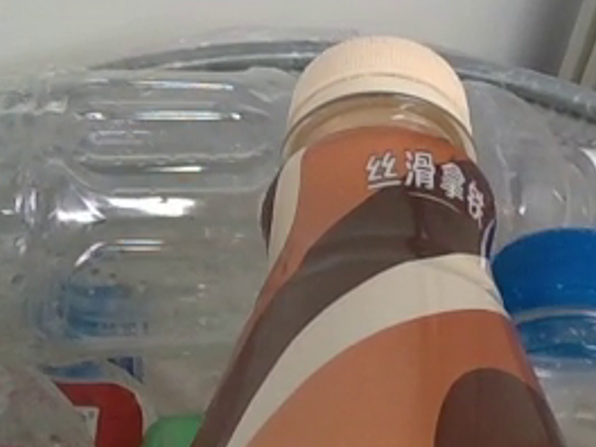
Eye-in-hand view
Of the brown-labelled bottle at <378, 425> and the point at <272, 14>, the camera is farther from the point at <272, 14>.
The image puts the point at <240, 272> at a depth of 6.7 inches.
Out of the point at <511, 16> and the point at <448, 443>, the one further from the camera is the point at <511, 16>.
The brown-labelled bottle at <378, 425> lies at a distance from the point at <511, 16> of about 25.3 inches.
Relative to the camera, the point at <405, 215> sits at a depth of 4.0 inches.
